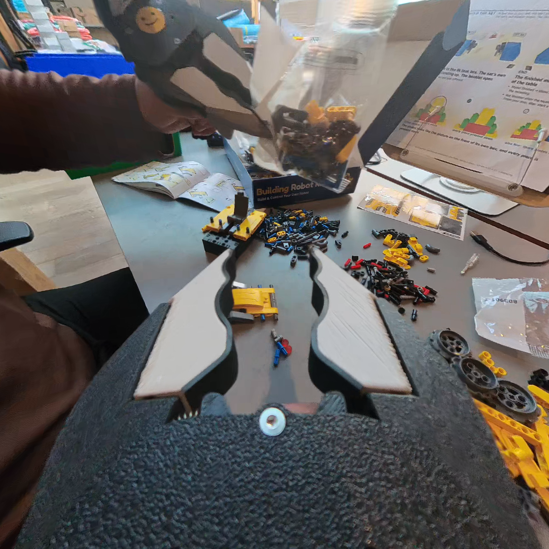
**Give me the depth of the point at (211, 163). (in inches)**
I'd say 23.9 inches.

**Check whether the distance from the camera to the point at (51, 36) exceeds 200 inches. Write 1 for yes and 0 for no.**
0

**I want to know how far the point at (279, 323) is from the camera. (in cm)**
It's about 28.0 centimeters away.

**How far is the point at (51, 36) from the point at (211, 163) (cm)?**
roughly 420.7 centimeters

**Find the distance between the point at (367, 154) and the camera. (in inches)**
Around 17.8 inches.

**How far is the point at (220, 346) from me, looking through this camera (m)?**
Around 0.074 meters.

